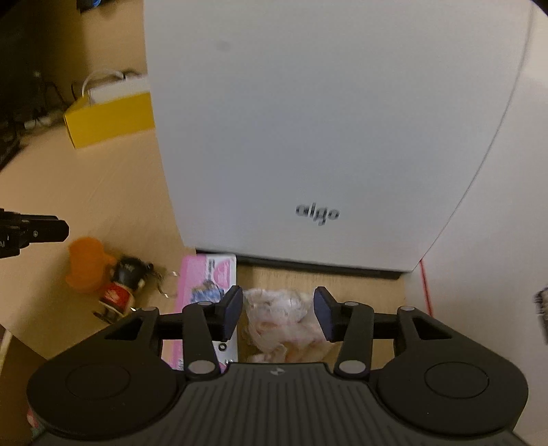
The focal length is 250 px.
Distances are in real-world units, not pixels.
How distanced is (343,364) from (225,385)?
2.9 cm

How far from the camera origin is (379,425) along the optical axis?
1.40 inches

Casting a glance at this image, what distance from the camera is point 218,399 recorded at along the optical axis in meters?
0.045

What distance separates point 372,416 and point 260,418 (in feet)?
0.073

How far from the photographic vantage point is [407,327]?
0.071 m

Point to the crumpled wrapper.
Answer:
(284, 317)

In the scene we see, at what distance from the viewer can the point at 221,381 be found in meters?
0.051

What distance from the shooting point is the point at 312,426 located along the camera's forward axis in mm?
38

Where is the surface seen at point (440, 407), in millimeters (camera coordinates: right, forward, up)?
(35, 35, -37)

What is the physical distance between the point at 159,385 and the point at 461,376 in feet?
0.234

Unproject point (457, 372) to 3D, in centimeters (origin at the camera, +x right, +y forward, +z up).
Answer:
(4.6, 4.4, -3.5)

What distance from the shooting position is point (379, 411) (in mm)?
39

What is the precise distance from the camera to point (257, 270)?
253mm

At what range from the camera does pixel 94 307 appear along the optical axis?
0.669 ft

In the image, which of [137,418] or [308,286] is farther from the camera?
[308,286]

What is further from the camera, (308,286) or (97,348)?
(308,286)

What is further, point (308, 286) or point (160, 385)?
point (308, 286)

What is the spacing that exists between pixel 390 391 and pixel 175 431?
0.149 feet
